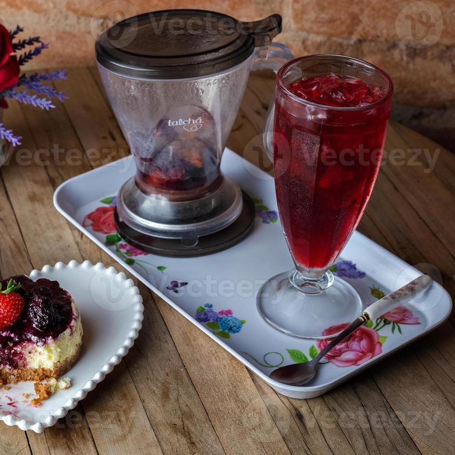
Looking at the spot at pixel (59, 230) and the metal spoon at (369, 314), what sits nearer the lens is the metal spoon at (369, 314).
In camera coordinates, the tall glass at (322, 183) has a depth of 75.9 centimetres.
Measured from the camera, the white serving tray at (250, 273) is 85.1 centimetres away.
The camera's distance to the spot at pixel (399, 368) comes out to 76.3 centimetres.
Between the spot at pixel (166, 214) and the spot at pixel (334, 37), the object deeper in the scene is the spot at pixel (334, 37).
